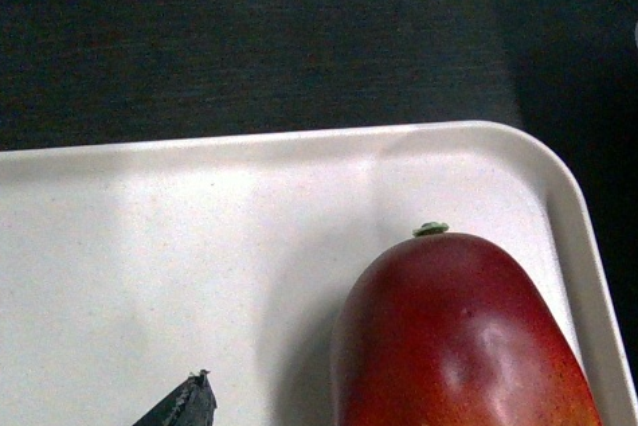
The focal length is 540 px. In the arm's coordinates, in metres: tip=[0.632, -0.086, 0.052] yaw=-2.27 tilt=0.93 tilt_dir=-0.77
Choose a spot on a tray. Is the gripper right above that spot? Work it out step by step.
Tray: pixel (108, 273)
Spot straight below the gripper: (422, 384)
Offset right in the image: about -0.086 m
Offset up in the image: about 0.044 m
Image right, in the arm's axes = (cos(yaw), sin(yaw)) = (cos(-2.27), sin(-2.27)) = (-0.644, -0.765)
Image up, in the arm's axes = (-sin(yaw), cos(yaw)) = (0.765, -0.644)
Move = offset right * image right + offset up * image up = -0.086 * (-0.644, -0.765) + 0.044 * (0.765, -0.644) = (0.089, 0.037) m
Target = tip + move = (0.632, -0.086) + (0.089, 0.037) = (0.721, -0.049) m
Distance to move = sqrt(0.089^2 + 0.037^2) = 0.096 m
Lined up (within 0.02 m)? 0.096 >= 0.02, so no
